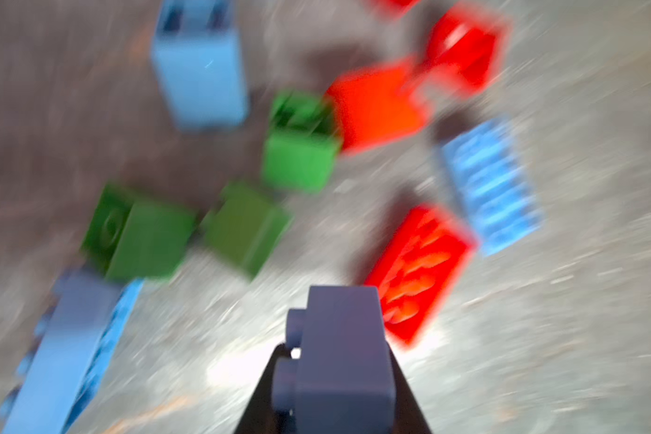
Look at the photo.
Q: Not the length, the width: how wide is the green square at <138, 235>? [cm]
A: 4.4
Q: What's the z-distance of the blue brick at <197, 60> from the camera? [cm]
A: 12.8
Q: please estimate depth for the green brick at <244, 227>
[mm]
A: 140
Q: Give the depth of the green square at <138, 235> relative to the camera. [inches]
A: 5.1
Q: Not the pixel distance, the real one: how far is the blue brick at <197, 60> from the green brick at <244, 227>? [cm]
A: 6.8
